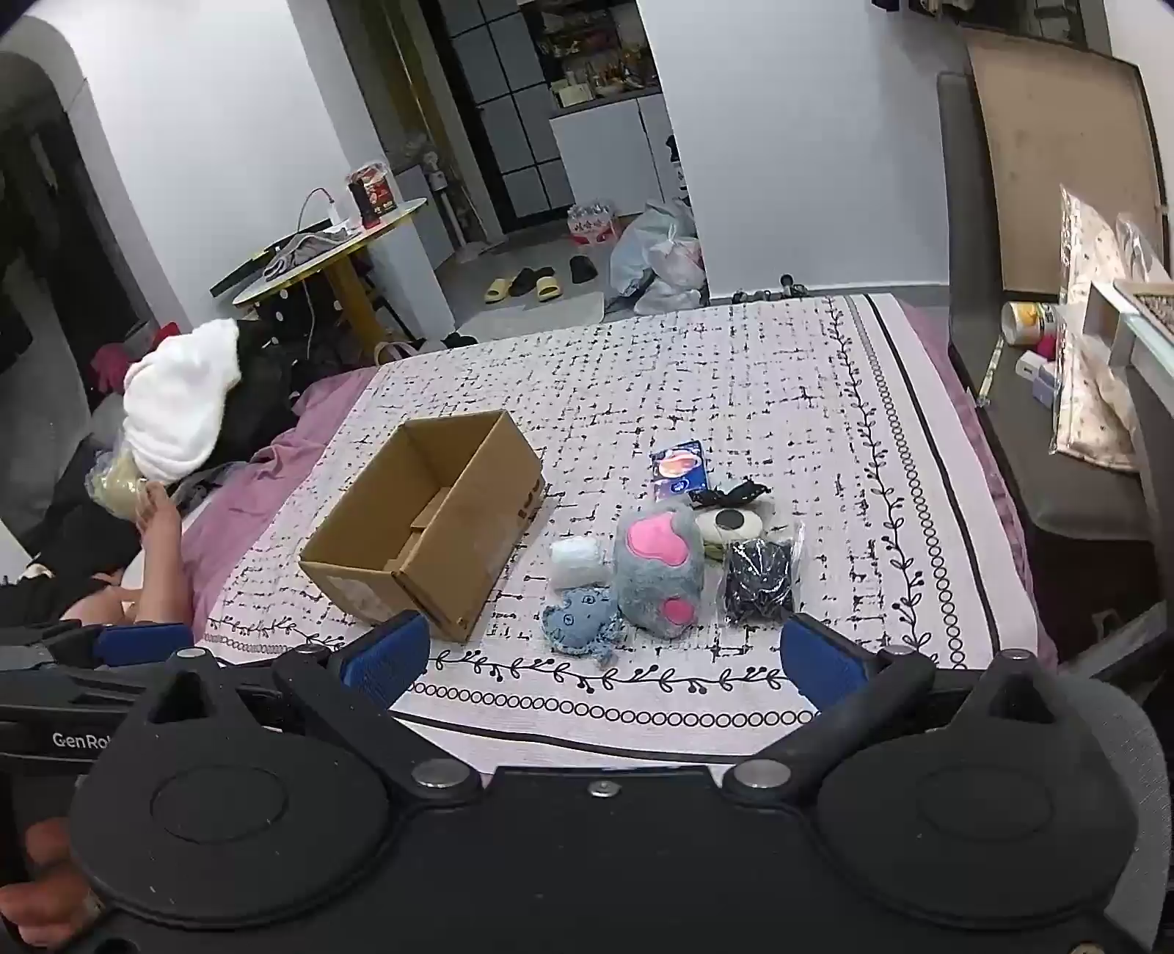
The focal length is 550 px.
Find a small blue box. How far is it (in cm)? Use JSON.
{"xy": [679, 468], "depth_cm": 53.6}
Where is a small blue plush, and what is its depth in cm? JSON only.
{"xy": [580, 627], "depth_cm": 42.5}
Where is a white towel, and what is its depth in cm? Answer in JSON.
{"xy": [173, 402], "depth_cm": 84.7}
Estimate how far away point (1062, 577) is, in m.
0.402
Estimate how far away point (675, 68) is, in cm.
124.9
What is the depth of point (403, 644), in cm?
11.5
